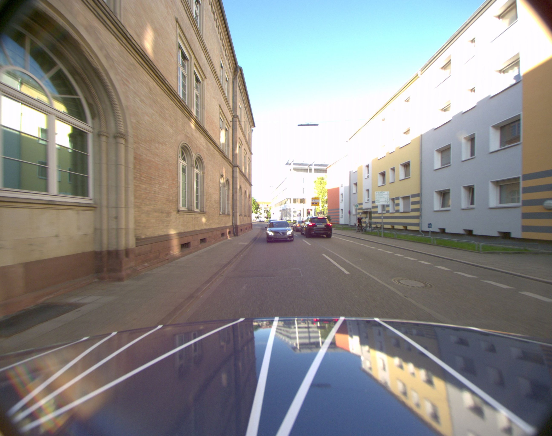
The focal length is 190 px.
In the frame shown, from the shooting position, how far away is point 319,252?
905 centimetres

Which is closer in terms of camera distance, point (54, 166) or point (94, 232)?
point (54, 166)

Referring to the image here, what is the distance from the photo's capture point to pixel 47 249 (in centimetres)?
352

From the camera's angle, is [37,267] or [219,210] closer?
[37,267]

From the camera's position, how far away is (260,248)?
1121 centimetres

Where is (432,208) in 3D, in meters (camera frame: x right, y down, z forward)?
(10.70, -0.77, 13.36)

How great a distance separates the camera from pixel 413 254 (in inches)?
354

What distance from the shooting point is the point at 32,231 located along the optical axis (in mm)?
3299

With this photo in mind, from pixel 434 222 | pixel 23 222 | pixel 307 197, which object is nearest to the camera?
pixel 23 222

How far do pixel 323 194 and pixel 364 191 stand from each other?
32.9 m

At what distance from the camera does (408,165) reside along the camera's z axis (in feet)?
53.4

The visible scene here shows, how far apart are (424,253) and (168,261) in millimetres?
10465

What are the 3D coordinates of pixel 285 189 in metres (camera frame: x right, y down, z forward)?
(3.23, -11.78, 74.43)

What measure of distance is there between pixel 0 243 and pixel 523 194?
15851 mm

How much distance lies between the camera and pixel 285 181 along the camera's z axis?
7349 cm

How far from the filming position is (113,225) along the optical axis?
440 centimetres

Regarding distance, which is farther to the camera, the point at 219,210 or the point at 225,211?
the point at 225,211

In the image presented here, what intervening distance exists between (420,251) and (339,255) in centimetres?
418

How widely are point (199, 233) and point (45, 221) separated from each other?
587cm

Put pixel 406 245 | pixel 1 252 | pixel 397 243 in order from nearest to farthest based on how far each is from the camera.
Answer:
pixel 1 252
pixel 406 245
pixel 397 243

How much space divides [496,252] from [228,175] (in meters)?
15.3

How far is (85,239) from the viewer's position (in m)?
4.22

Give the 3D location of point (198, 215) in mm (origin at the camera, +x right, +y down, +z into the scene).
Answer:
(-3683, -195, 9089)
